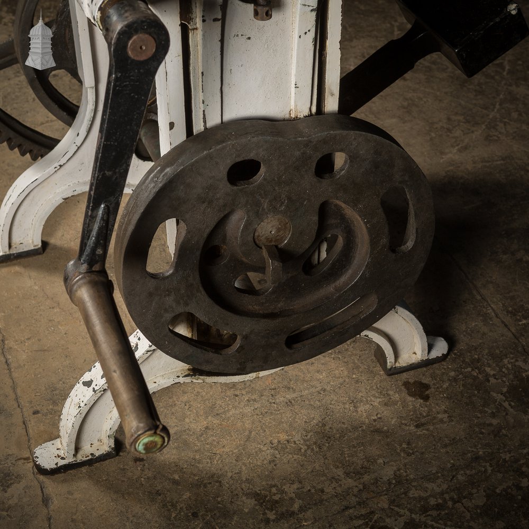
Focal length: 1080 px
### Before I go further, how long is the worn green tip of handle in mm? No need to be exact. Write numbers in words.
twenty-nine millimetres

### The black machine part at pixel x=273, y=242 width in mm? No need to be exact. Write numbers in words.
three hundred thirty-one millimetres

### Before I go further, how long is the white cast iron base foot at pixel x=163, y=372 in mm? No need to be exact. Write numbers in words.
four hundred ninety-two millimetres

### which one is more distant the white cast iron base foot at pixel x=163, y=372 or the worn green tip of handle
the white cast iron base foot

